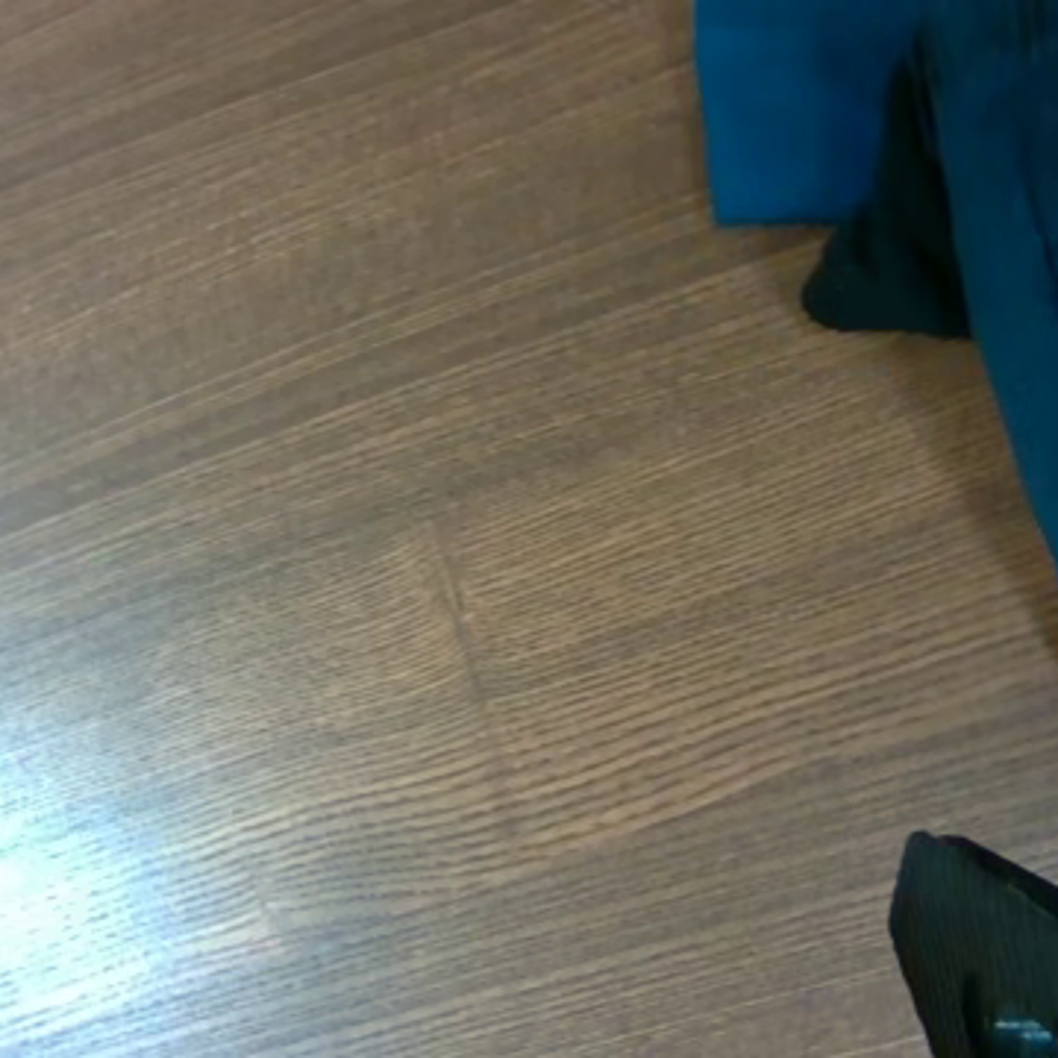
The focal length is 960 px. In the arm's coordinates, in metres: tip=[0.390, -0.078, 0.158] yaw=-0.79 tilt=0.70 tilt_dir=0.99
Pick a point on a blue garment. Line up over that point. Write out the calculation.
Blue garment: at (797, 57)
Going straight down, the gripper lands at: (571, 814)
Error right in the picture ≈ 0.073 m
Error up in the picture ≈ 0.216 m
Picture right, in the arm's axes = (cos(yaw), sin(yaw)) = (cos(-0.79), sin(-0.79)) = (0.704, -0.710)
Picture up, in the arm's axes = (-sin(yaw), cos(yaw)) = (0.710, 0.704)
Move = error right × picture right + error up × picture up = 0.073 × (0.704, -0.710) + 0.216 × (0.710, 0.704) = (0.205, 0.100) m
New position = tip + move = (0.390, -0.078) + (0.205, 0.100) = (0.595, 0.022) m
Distance to move = √(0.205² + 0.100²) = 0.228 m
Lined up to begin with (within 0.02 m)? 0.228 ≥ 0.02, so no
